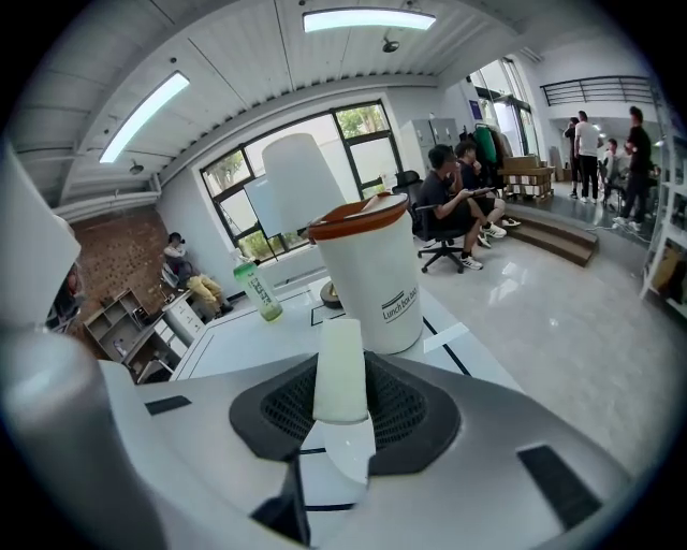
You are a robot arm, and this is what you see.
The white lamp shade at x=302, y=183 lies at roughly 10 inches from the camera.
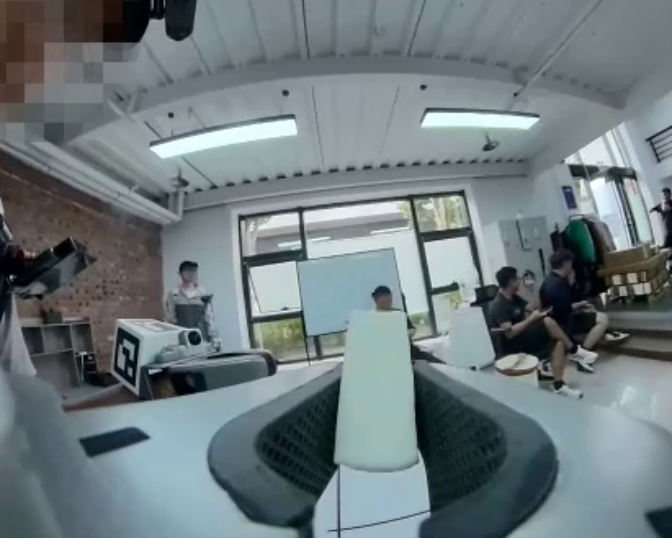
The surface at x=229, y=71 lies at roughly 55 inches from the camera.
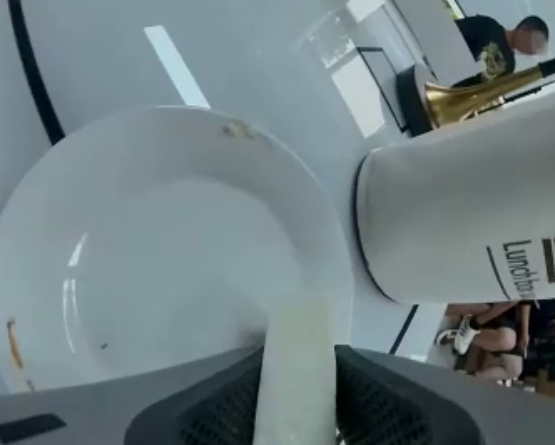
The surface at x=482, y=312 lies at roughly 53 inches from the camera.
